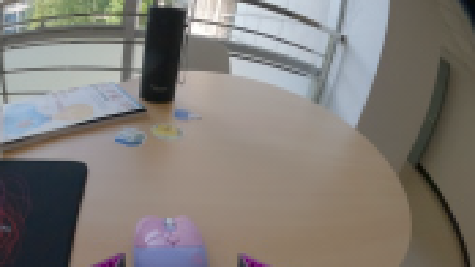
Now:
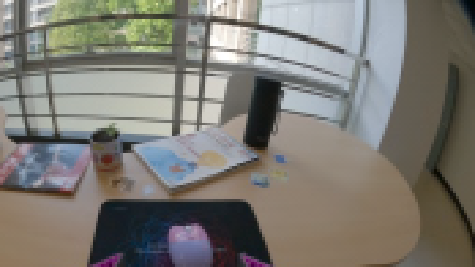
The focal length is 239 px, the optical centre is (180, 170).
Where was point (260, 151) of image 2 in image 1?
[158, 105]
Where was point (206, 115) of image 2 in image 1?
hidden
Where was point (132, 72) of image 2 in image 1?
[80, 44]
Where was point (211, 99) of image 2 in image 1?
hidden
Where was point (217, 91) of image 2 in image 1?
hidden
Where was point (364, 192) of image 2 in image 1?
[319, 167]
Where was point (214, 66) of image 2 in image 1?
hidden
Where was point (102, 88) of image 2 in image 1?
[51, 62]
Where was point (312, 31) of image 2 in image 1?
[284, 4]
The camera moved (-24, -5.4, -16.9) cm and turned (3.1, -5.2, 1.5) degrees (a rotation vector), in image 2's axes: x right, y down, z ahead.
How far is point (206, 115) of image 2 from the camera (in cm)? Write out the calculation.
In image 1: hidden, so can't triangulate
Depth by eye ≈ 185.6 cm
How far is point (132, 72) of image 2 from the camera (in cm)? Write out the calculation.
In image 1: (80, 44)
Lens distortion: too large to triangulate
Depth by eye ≈ 172.8 cm
